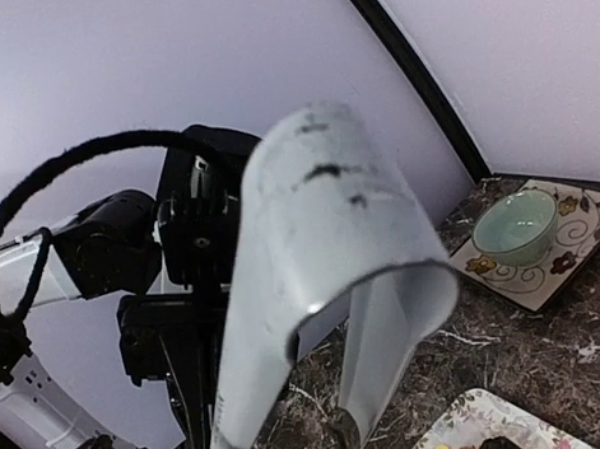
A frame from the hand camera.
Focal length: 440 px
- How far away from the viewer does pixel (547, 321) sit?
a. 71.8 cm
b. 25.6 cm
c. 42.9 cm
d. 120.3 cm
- c
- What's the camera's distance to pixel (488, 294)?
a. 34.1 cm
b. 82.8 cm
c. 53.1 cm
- c
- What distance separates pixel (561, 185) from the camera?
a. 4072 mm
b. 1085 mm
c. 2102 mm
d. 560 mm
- d
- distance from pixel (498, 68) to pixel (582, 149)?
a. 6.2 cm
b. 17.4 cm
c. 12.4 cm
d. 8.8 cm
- b
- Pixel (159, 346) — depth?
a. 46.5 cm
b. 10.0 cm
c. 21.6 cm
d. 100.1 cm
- c
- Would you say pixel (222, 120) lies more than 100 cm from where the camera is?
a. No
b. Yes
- a
